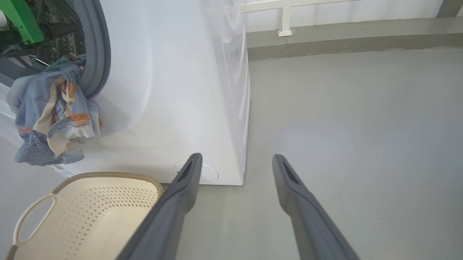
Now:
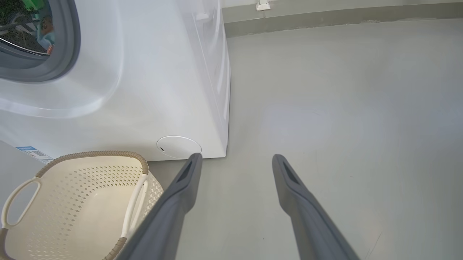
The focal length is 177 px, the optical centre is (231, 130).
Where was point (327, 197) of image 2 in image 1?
[355, 242]
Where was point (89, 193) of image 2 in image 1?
[101, 212]
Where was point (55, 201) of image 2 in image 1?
[67, 218]
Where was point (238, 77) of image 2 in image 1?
[258, 101]
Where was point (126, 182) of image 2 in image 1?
[139, 204]
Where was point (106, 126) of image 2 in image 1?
[126, 147]
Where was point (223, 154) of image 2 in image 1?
[240, 182]
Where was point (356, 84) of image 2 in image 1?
[384, 114]
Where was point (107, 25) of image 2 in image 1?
[139, 53]
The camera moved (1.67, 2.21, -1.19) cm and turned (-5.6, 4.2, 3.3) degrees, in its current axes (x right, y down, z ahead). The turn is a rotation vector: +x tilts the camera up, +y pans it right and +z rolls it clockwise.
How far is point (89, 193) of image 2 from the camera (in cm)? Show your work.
Same point in image 1: (101, 212)
Lens distortion: too large to triangulate
Depth by eye ~ 43.8 cm
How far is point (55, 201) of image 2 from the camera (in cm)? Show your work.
Same point in image 1: (67, 218)
Lens distortion: too large to triangulate
Depth by eye ~ 37.6 cm
